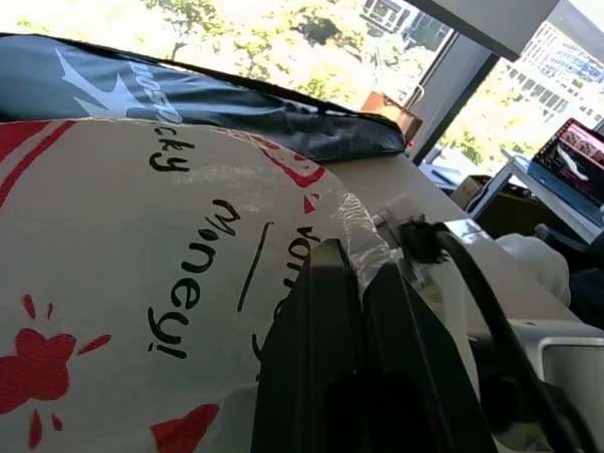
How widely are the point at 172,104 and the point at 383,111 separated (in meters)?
0.57

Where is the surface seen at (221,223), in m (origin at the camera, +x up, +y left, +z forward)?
(0.001, 0.023, 0.115)

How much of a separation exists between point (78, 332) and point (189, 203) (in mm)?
44

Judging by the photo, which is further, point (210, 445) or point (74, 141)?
point (74, 141)

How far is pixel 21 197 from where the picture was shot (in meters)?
0.10

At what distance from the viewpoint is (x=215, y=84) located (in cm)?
54.7

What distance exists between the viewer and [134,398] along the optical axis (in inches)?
3.43

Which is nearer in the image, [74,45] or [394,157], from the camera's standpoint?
[74,45]

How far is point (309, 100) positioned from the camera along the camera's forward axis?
656mm

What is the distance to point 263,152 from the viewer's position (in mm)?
133

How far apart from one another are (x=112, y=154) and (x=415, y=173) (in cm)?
69.4

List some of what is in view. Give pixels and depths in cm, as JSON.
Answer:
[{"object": "bag", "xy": [106, 243], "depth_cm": 10.5}]

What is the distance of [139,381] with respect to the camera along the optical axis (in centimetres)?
8.9

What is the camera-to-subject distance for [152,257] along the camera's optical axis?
106 millimetres

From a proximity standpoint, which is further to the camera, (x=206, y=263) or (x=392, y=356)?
(x=206, y=263)

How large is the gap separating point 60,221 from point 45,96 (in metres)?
0.35

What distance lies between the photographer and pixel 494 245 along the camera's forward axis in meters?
0.73

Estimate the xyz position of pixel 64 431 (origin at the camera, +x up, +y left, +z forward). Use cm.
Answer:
(-4.3, 5.0, 8.3)
